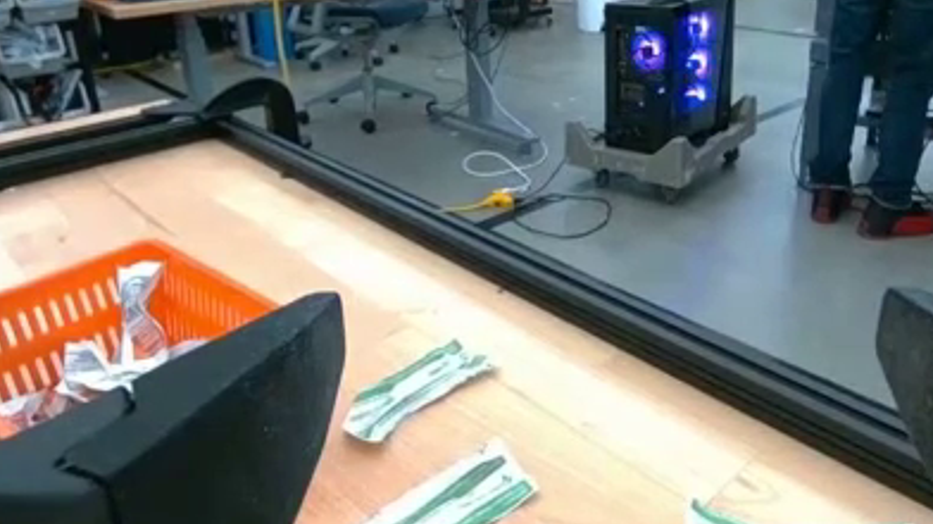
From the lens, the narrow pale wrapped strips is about 385 millimeters away.
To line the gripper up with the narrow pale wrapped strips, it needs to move 69 millimeters to the left.
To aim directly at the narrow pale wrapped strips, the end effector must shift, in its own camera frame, down.
